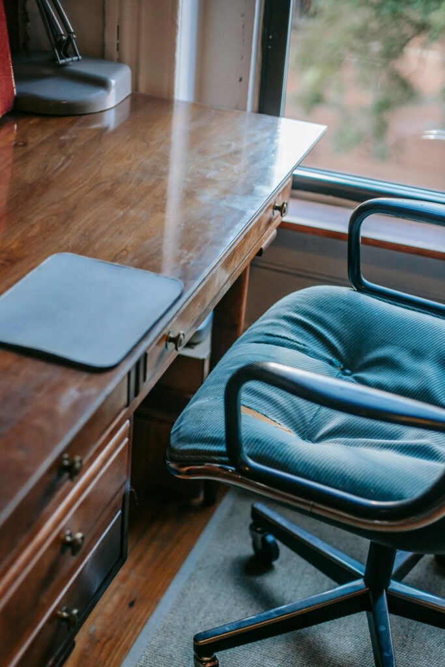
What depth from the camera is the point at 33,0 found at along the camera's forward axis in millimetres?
1754

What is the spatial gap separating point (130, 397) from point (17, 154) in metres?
0.62

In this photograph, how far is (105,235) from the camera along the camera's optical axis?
114 cm

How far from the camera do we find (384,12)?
1.85 m

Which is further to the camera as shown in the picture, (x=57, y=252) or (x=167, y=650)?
(x=167, y=650)

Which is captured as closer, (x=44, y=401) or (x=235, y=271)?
(x=44, y=401)

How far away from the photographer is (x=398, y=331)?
137 cm

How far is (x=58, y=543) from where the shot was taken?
894mm

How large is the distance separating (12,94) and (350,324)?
0.82 m

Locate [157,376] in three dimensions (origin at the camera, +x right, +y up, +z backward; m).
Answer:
(-0.09, -0.06, -1.04)

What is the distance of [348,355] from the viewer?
1367 millimetres

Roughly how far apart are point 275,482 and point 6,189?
2.14 feet

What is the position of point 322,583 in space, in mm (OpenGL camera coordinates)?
(211, -531, -1601)

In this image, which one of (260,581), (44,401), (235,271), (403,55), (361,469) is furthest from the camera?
(403,55)

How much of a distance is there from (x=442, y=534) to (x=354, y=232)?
2.01ft

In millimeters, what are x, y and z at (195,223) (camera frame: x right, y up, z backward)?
(-43, 175, -1196)

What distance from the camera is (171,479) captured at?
5.80 ft

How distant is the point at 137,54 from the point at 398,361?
97 cm

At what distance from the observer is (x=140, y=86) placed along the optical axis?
180 cm

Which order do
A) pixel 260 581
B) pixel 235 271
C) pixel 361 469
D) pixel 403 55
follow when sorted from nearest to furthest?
pixel 361 469 < pixel 235 271 < pixel 260 581 < pixel 403 55

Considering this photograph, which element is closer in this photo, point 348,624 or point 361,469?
point 361,469

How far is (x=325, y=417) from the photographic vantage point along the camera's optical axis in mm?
1228

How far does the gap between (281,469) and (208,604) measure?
612 millimetres
